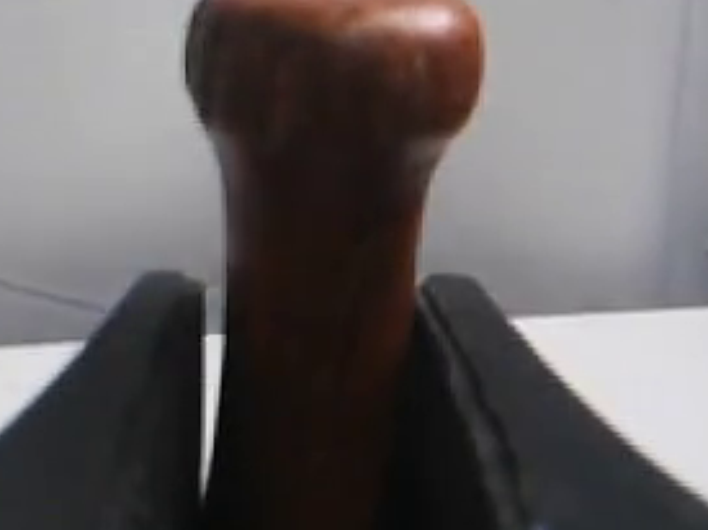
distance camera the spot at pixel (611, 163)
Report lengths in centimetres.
72.6cm
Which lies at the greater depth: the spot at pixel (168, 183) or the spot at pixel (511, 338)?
The spot at pixel (168, 183)
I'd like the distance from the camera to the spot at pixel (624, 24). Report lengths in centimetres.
69.6cm
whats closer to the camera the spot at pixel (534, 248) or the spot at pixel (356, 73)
The spot at pixel (356, 73)
